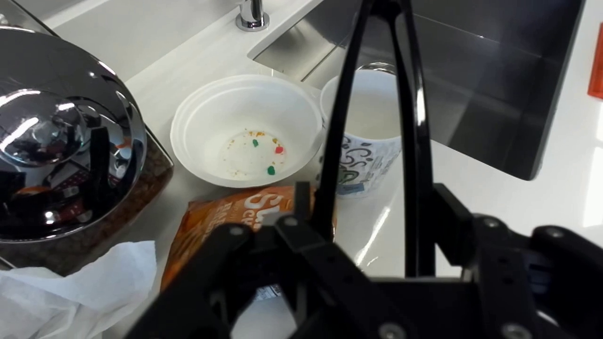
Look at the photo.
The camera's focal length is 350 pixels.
For this image, determine the depth of point (457, 180).
[a] 31.1 inches
[b] 7.7 inches
[c] 15.4 inches
-> [c] 15.4 inches
Camera-to-cup near (363, 162) range?
[a] 11.9 inches
[b] 47.2 inches
[c] 23.7 inches
-> [a] 11.9 inches
Tell me the distance between the camera and the white bowl near (264, 101).
[a] 27.0 inches
[b] 16.2 inches
-> [b] 16.2 inches
